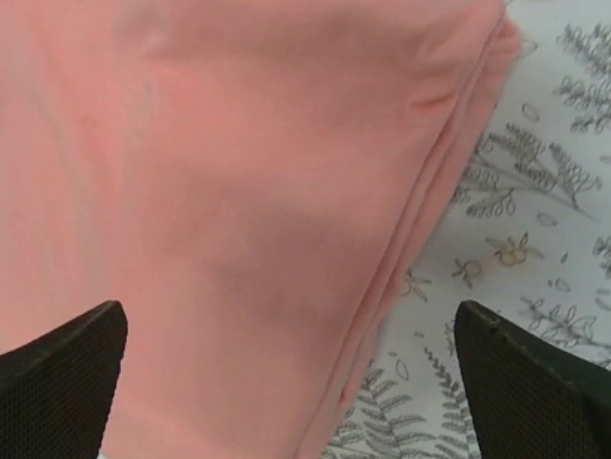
| pixel (x=392, y=356) vs pixel (x=529, y=409) nearer camera | Pixel (x=529, y=409). |
| farther from camera (pixel (x=187, y=124) vs pixel (x=356, y=185)) | Pixel (x=187, y=124). |
| pixel (x=72, y=105) depth | 229 millimeters. |
| pixel (x=152, y=255) camera depth | 218 millimeters. |
| depth of pixel (x=260, y=185) | 198 millimeters. |
| pixel (x=260, y=185) / pixel (x=187, y=124) distance | 38 millimeters. |
